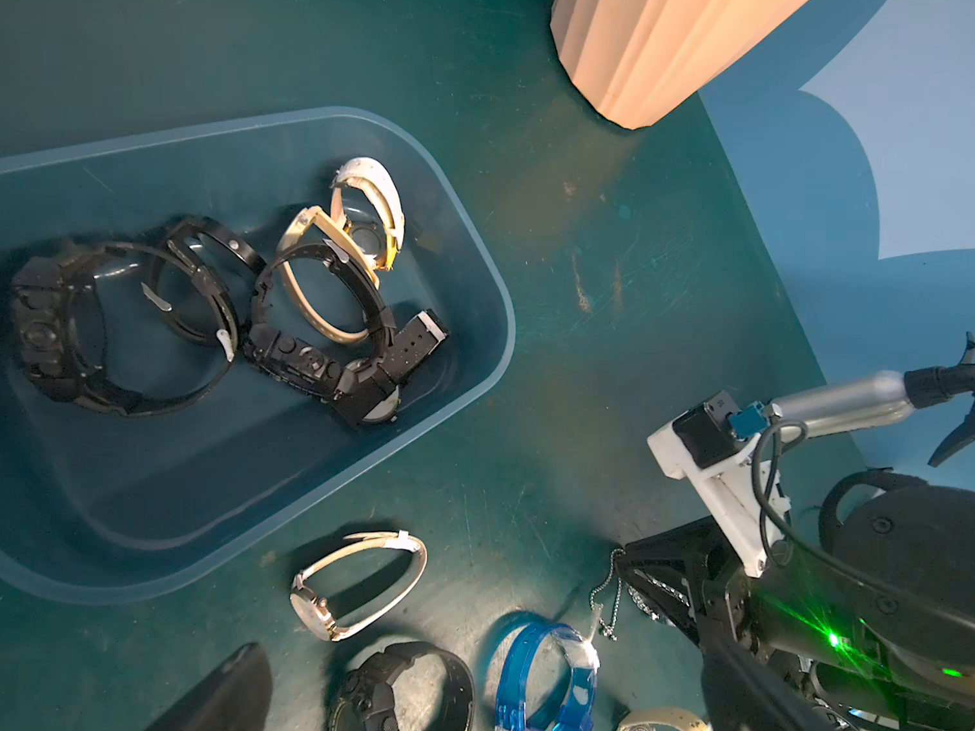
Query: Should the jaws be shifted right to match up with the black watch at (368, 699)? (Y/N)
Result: N.
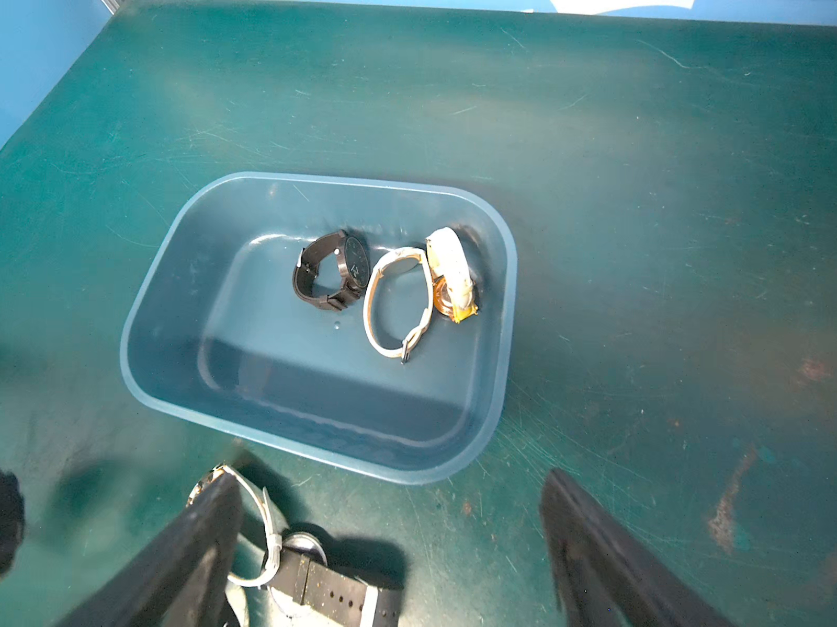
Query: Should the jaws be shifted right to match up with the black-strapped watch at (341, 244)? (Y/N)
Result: N.
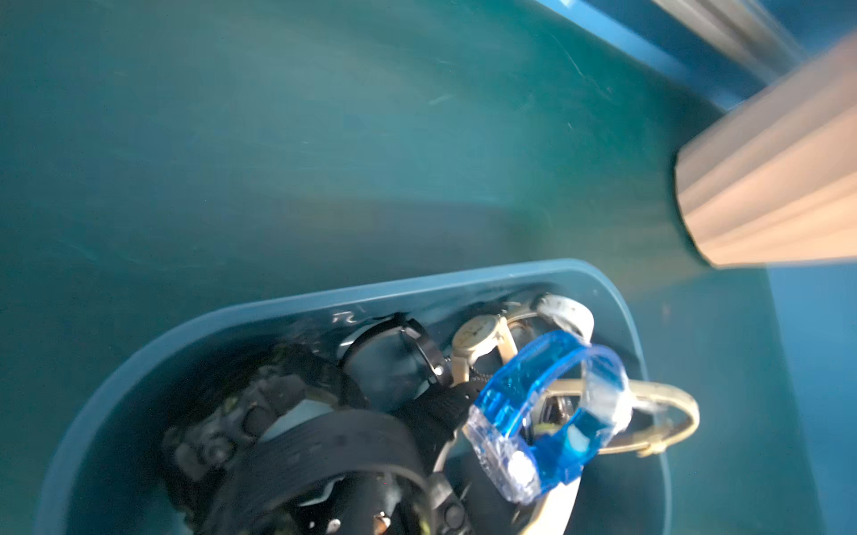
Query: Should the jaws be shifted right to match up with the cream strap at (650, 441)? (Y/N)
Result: Y.
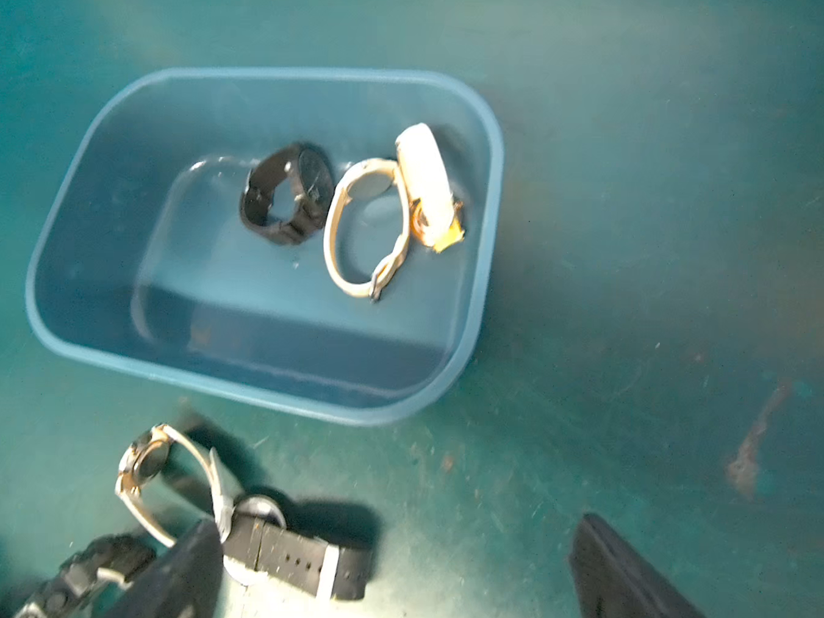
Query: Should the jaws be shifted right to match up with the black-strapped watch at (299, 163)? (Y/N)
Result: N.
